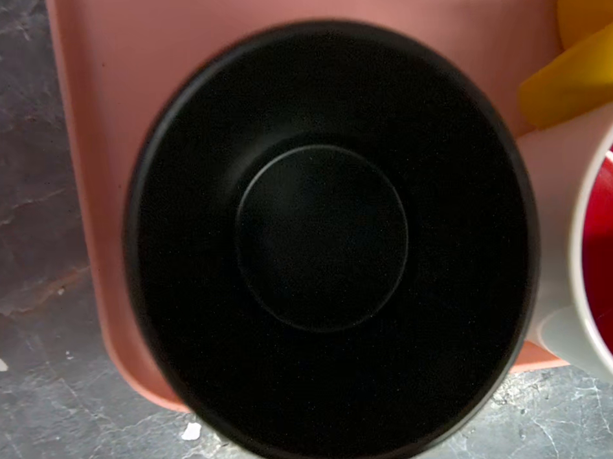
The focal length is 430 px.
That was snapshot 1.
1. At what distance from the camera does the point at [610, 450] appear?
around 18.3 centimeters
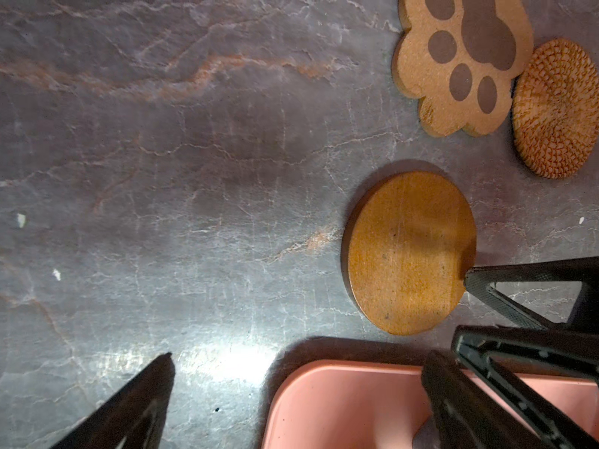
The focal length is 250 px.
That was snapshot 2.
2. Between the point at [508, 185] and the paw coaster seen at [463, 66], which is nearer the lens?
the paw coaster seen at [463, 66]
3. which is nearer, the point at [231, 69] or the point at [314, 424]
the point at [231, 69]
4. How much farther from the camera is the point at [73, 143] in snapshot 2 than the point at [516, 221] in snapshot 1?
3.7 centimeters
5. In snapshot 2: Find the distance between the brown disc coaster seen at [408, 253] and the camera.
around 17.9 centimeters
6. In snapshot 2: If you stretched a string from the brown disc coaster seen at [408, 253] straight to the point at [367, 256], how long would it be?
around 3.3 centimeters
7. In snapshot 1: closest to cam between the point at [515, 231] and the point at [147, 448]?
the point at [515, 231]
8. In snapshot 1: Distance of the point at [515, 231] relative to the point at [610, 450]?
around 16.8 centimeters
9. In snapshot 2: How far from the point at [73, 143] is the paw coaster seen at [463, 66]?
around 24.6 centimeters
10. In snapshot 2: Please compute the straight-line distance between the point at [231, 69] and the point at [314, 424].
around 22.2 centimeters
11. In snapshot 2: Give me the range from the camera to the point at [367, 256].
around 16.9 centimeters
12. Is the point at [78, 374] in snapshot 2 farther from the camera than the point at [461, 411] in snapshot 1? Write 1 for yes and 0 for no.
1
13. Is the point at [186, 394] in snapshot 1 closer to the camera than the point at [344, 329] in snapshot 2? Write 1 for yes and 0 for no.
1
